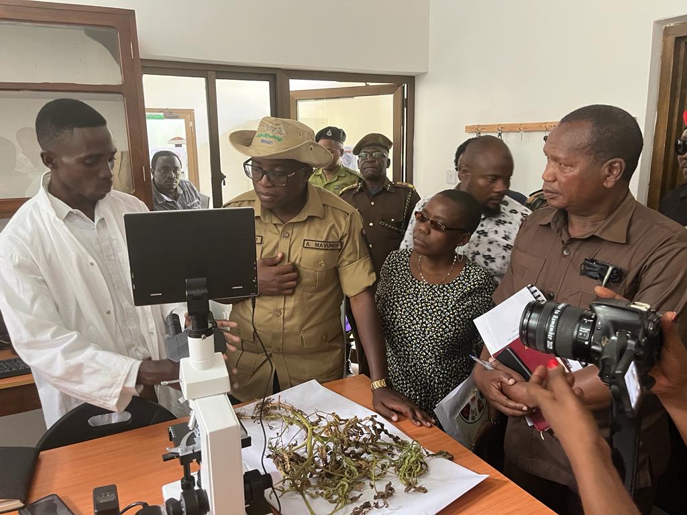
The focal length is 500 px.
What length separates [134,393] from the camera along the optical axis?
1276 millimetres

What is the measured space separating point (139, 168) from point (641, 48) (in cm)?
252

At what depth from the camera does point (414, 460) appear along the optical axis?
1.13m

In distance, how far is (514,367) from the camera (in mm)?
1403

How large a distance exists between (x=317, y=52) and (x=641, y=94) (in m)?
1.97

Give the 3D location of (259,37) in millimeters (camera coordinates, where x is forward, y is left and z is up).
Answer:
(3156, 530, 1398)

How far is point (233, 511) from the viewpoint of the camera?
33.2 inches

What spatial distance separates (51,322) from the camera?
1.30 m

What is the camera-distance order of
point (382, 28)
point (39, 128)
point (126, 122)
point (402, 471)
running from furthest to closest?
point (382, 28) → point (126, 122) → point (39, 128) → point (402, 471)

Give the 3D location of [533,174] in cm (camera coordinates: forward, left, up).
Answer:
(310, -118, 52)

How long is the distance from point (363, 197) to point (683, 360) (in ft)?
7.68

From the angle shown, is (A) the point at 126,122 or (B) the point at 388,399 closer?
(B) the point at 388,399

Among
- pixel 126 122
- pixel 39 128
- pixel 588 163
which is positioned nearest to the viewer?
pixel 588 163

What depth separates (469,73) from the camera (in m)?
3.48

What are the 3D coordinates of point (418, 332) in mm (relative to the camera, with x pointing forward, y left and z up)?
(1684, -255, -255)

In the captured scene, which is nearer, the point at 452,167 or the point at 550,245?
the point at 550,245

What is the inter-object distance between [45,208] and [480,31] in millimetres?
2932

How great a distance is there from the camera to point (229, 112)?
3.33 m

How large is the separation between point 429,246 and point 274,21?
2.18 metres

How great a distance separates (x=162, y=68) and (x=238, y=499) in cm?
282

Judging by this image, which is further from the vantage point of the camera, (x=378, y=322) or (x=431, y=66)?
(x=431, y=66)

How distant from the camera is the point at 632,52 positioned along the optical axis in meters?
2.48

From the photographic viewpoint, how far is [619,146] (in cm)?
129
